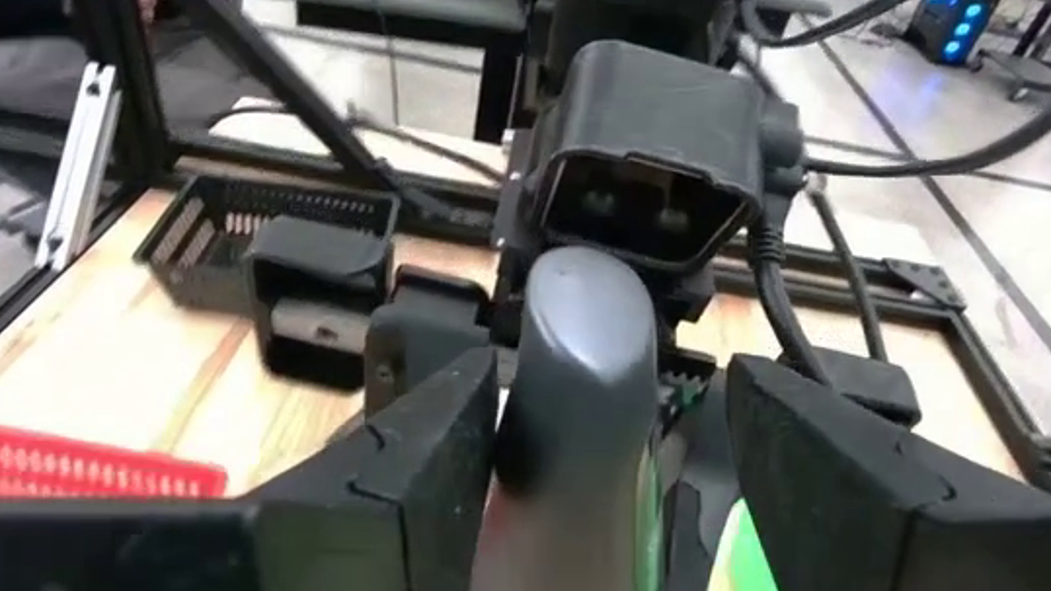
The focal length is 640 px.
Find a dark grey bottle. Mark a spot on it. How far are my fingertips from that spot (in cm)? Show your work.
Where the fingertips would meet: pixel (613, 372), depth ≈ 10.9 cm
Dark grey bottle: pixel (566, 556), depth ≈ 9.6 cm
Forward = object depth − fingertip depth = 9.6 − 10.9 = -1.3 cm
Right of the fingertips ≈ -0.8 cm
Down from the fingertips ≈ 2.6 cm
Distance = √(forward² + right² + down²) = √((-1.3)² + (-0.8)² + 2.6²) = 3.0 cm
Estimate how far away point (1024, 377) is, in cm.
196.5
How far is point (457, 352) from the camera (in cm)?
15.7
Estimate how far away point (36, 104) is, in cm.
56.4
